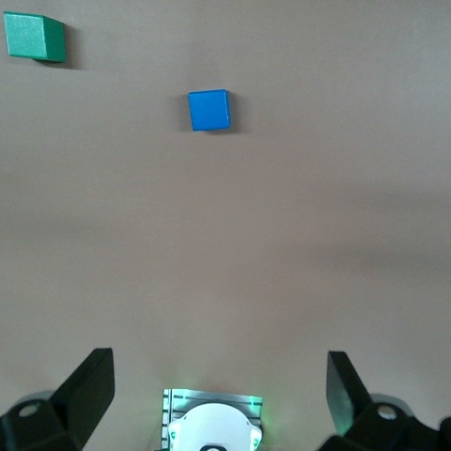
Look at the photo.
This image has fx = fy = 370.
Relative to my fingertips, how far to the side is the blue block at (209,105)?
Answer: left by 3.7 cm
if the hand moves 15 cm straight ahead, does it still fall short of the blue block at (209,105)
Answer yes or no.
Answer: yes
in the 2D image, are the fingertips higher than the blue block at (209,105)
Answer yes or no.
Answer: no
